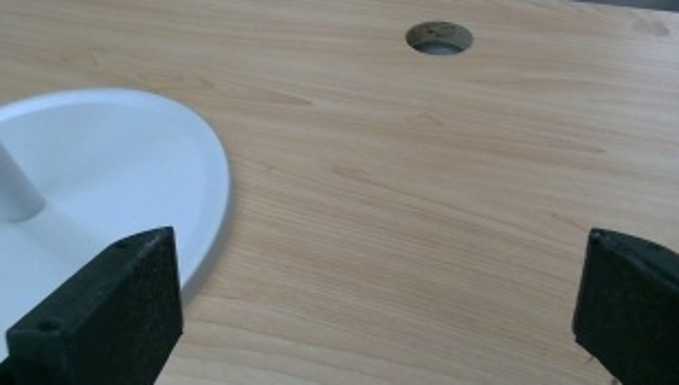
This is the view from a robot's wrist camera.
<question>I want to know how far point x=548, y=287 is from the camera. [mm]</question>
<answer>I'd estimate 211 millimetres.</answer>
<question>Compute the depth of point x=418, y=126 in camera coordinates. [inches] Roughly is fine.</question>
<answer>The camera is 11 inches from point x=418, y=126.</answer>
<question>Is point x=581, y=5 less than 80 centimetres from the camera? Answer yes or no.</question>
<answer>Yes</answer>
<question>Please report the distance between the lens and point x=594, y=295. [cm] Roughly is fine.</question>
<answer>Roughly 9 centimetres from the viewpoint.</answer>
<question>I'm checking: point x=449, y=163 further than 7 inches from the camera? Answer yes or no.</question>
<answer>Yes</answer>
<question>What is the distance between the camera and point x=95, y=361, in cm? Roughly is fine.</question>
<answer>Looks like 6 centimetres.</answer>
